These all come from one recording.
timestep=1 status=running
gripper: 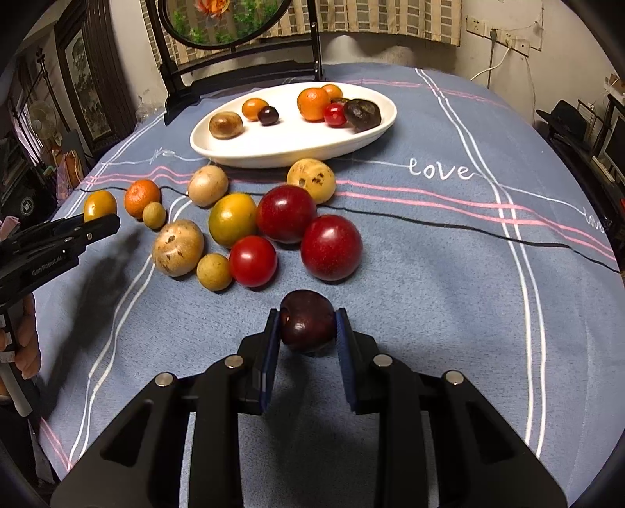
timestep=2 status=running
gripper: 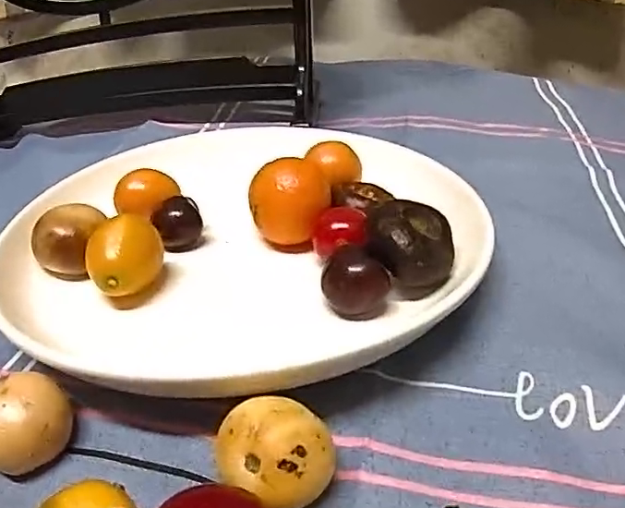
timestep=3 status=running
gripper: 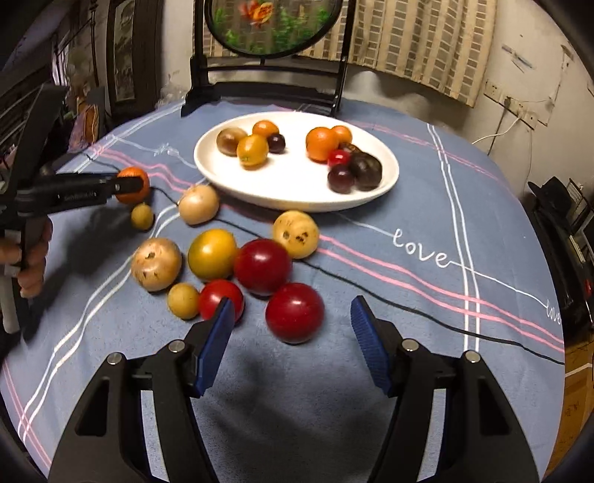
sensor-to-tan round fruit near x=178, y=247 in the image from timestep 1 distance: 153 millimeters.
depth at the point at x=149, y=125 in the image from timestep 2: 498 millimeters.
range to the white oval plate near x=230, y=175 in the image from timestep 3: 254 millimeters.
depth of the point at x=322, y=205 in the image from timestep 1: 193 millimeters.
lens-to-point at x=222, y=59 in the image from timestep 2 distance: 469 millimeters.
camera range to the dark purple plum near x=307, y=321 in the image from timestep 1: 108 millimeters.
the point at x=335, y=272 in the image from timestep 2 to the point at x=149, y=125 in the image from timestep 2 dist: 323 millimeters.
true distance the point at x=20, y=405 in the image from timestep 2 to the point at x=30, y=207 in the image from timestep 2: 162 millimeters.
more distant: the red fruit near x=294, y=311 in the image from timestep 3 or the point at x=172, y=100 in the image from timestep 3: The point at x=172, y=100 in the image from timestep 3.
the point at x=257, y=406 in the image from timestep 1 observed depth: 63 millimeters.
